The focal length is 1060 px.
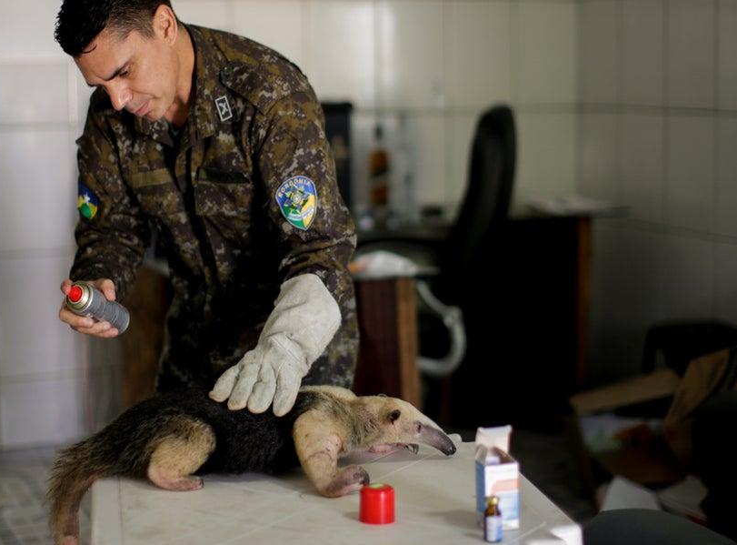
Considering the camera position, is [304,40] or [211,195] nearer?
[211,195]

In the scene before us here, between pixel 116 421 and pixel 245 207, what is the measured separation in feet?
1.66

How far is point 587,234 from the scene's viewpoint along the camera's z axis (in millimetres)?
4091

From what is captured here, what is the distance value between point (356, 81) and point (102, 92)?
2.31 m

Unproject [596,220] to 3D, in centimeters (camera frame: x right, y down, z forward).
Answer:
(98, -22, 453)

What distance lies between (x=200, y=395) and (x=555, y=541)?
24.4 inches

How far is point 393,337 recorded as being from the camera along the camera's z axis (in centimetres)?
319

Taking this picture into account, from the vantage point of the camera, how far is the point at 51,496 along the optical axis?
166 centimetres

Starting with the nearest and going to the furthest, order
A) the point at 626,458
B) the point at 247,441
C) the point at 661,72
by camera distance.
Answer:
1. the point at 247,441
2. the point at 626,458
3. the point at 661,72

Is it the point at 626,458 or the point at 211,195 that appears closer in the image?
the point at 211,195

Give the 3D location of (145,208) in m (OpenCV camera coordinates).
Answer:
(-0.45, -0.13, 2.11)

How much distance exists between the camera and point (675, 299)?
13.1ft

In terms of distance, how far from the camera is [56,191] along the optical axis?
3.96 metres

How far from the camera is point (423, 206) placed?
440 cm

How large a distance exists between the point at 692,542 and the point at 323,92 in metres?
2.97

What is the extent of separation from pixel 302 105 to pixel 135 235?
1.61 feet

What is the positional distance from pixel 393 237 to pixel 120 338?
109 cm

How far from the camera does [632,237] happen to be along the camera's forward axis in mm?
4276

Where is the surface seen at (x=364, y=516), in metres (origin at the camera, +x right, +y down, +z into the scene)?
(-0.01, 0.34, 1.46)

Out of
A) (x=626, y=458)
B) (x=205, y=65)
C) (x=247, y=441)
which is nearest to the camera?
(x=247, y=441)

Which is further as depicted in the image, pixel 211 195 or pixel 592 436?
pixel 592 436

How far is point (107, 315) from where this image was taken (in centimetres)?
180

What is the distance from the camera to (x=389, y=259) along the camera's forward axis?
10.7ft
